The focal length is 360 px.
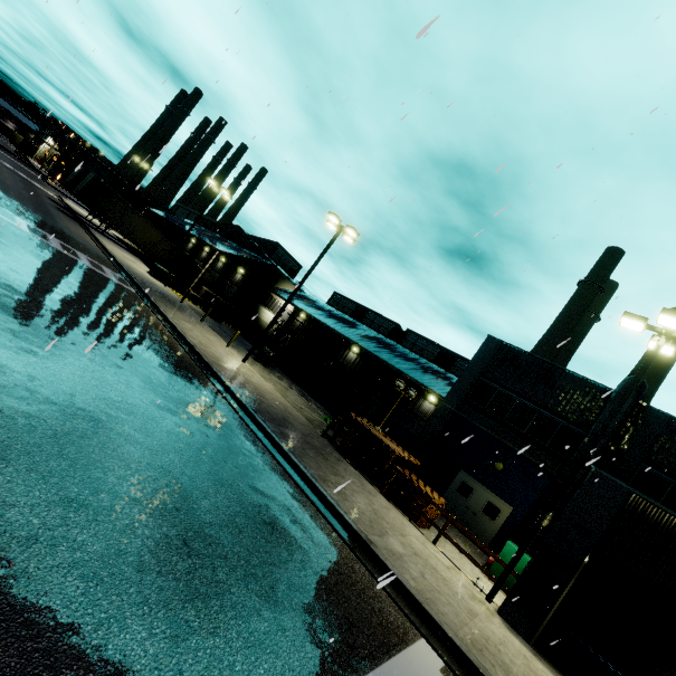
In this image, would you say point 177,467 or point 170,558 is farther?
point 177,467

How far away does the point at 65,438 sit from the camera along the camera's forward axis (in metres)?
5.24

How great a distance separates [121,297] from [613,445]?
23.9 metres

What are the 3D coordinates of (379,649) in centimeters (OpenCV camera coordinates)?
(65, 497, 562)

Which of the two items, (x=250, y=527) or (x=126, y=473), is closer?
(x=126, y=473)

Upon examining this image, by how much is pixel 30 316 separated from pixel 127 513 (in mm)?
6259

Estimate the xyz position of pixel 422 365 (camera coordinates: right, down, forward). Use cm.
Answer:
(692, 235, 2948)

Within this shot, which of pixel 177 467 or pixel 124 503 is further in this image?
pixel 177 467

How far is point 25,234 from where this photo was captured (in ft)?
49.9

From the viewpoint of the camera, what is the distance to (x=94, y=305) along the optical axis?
488 inches

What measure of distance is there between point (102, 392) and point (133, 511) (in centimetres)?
337

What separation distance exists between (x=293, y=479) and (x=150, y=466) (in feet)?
14.9

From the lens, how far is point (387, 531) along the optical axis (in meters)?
10.2

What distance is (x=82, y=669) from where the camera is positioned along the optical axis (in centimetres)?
286

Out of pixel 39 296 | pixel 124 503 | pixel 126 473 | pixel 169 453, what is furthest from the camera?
pixel 39 296

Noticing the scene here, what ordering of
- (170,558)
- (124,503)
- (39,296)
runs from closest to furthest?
(170,558)
(124,503)
(39,296)

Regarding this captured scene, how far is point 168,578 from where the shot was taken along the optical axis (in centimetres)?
421

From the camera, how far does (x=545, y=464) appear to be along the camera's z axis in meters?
17.9

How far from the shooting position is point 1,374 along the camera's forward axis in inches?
220

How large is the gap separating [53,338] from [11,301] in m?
1.54

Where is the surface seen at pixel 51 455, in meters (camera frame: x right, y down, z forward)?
(-3.89, 1.60, 4.76)

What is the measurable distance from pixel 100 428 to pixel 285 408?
10.9m

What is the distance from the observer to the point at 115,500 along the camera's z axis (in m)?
4.79
